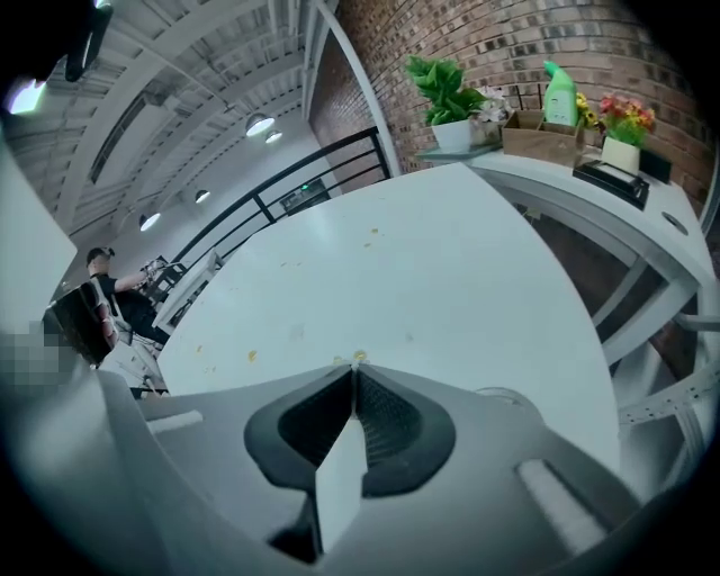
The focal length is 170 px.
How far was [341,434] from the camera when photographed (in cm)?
8.9

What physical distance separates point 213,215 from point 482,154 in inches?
299.40

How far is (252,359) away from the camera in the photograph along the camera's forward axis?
6.49 inches

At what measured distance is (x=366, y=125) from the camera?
1.741 meters

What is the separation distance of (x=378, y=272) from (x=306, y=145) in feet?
22.853

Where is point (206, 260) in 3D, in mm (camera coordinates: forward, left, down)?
(1002, 1109, -158)

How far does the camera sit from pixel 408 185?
1.082 feet

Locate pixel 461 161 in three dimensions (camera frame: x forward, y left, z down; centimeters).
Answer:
(35.3, -28.0, -32.2)

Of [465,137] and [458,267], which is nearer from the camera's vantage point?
[458,267]

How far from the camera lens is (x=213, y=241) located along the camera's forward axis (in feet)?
15.788

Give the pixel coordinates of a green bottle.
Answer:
(558,93)

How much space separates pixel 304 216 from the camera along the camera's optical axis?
19.13 inches

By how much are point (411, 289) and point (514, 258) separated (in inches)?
4.01

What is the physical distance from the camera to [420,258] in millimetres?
170

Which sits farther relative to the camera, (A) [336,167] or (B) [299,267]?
(A) [336,167]

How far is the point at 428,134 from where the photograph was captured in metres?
1.026

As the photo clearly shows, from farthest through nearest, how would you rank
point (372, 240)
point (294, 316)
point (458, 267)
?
point (372, 240)
point (294, 316)
point (458, 267)

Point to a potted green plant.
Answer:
[448, 96]

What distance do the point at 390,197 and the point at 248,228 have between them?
6154 mm
